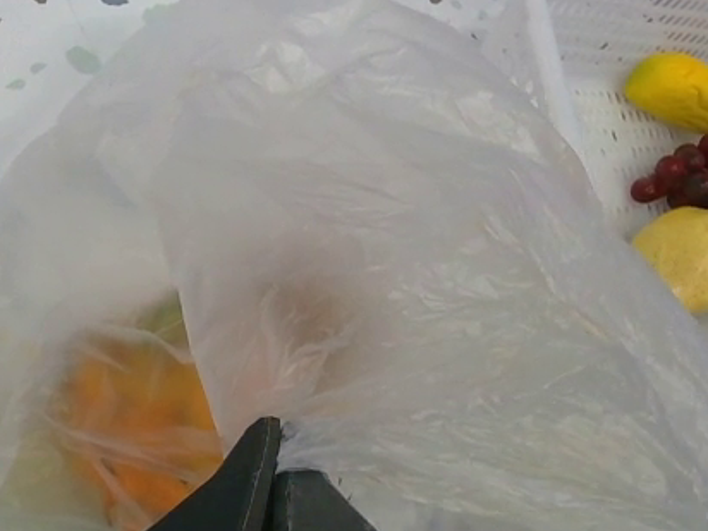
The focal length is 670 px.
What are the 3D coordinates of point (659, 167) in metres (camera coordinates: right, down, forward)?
(0.231, -0.073, 0.528)

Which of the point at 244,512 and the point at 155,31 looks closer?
the point at 244,512

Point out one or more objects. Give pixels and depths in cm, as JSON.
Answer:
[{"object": "tray", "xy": [564, 11], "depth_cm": 46.4}, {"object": "plastic bag", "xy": [444, 253], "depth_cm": 21.2}, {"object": "round yellow fruit", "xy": [693, 256], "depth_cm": 45.3}, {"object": "orange fruit", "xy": [126, 423], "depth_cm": 26.0}]

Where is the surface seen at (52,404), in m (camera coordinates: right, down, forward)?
(-0.126, 0.058, 0.267)

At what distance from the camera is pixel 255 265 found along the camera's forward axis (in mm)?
208

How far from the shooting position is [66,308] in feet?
0.931

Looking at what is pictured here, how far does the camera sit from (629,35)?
526mm

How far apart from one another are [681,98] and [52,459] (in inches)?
20.19

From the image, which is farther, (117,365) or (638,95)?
(638,95)

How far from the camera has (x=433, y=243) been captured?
0.702ft

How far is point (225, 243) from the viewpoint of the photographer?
0.708 ft

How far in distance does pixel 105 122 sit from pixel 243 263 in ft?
0.517

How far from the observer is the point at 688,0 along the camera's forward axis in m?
0.508

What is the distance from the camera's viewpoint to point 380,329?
19.1 cm

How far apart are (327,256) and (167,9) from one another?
231 millimetres

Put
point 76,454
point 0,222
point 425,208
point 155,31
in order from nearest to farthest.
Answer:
point 425,208
point 76,454
point 0,222
point 155,31

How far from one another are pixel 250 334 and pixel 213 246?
40mm

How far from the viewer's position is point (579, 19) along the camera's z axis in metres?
0.482
